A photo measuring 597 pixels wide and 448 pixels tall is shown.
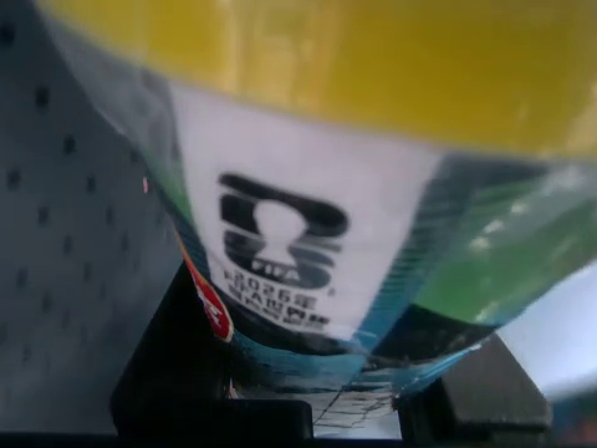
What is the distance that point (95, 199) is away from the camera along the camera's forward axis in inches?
7.37

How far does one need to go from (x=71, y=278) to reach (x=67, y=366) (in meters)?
0.07

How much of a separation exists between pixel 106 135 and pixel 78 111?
0.73 inches

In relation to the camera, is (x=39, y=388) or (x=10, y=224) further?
(x=39, y=388)

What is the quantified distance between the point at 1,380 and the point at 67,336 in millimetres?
37

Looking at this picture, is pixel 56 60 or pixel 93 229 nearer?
pixel 56 60

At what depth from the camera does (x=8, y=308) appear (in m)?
0.18

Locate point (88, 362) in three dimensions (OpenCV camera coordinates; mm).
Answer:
(-136, 90, 253)

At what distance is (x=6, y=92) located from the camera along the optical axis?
0.424ft

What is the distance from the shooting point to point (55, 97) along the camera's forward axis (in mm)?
144

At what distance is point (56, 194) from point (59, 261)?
0.04 m

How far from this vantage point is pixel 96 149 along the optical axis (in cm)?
17.2

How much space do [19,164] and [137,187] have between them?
6.3 centimetres

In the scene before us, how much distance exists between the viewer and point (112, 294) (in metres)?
0.24

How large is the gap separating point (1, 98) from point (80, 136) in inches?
1.34

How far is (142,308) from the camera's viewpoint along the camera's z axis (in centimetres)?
27.2

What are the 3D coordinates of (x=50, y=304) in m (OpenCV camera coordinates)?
(-0.129, 0.042, 0.202)

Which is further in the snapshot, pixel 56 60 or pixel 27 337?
pixel 27 337

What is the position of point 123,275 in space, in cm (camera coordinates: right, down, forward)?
(-10.5, 3.1, 23.7)

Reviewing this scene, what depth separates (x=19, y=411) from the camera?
223 mm

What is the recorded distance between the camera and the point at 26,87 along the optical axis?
0.13m
